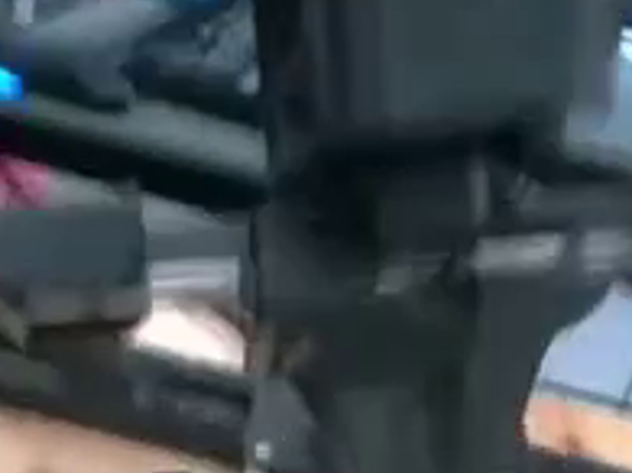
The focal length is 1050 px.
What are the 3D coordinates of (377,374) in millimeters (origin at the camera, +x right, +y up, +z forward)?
(13, -29, 222)

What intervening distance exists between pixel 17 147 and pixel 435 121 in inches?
26.70

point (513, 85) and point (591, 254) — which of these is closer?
point (513, 85)

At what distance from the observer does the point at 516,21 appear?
188mm

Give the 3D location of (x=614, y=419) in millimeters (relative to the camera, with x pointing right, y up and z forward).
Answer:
(194, -121, 694)

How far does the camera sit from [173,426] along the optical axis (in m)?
0.546

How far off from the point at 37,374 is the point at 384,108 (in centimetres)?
40.9

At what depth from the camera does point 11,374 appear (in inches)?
21.60

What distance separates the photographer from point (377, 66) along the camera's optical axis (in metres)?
0.189

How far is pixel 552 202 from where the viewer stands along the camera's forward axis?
230 mm

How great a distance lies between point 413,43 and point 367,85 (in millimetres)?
11

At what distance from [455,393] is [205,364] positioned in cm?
40.2

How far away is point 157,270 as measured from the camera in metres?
0.228

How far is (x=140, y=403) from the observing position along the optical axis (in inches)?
21.63

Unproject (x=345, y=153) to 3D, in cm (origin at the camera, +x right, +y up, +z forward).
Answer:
(0.5, 1.6, 21.0)

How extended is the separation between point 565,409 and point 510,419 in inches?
19.08

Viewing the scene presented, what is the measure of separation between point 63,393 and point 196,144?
33.6 centimetres

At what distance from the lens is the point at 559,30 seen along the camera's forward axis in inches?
7.41

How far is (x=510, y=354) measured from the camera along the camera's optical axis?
222 millimetres
